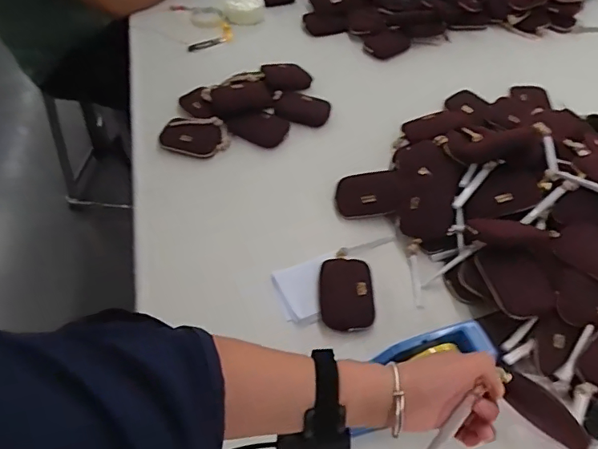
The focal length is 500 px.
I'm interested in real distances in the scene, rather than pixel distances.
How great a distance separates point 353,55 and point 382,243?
0.623 meters

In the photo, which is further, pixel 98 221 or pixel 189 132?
pixel 98 221

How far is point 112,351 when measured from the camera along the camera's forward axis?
0.347 metres

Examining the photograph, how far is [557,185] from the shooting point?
2.588ft

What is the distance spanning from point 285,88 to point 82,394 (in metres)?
0.897

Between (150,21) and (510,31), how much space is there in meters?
0.958

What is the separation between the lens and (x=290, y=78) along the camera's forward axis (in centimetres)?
111.1

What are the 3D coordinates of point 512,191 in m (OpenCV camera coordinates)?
(0.357, -0.056, 0.829)

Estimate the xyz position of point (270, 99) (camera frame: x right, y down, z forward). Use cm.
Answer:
(-6.1, -26.7, 106.1)

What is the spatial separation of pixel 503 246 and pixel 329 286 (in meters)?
0.271

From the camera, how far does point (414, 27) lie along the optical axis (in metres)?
1.308

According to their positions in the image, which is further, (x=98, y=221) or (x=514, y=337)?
(x=98, y=221)

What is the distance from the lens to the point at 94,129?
2117 millimetres

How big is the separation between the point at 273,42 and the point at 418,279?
75.3 centimetres

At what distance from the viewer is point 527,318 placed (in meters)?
0.704

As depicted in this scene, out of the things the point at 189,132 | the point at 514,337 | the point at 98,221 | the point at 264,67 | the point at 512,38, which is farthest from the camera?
the point at 98,221

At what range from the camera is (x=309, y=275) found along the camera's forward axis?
769 mm

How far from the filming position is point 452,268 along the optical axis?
782 mm

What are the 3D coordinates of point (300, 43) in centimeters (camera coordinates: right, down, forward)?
(0.3, -46.0, 126.2)

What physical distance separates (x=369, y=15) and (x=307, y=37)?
0.185 metres

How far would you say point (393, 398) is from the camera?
0.436 metres

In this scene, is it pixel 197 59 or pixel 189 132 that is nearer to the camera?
pixel 189 132

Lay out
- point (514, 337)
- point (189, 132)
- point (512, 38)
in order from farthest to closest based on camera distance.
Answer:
point (512, 38) → point (189, 132) → point (514, 337)
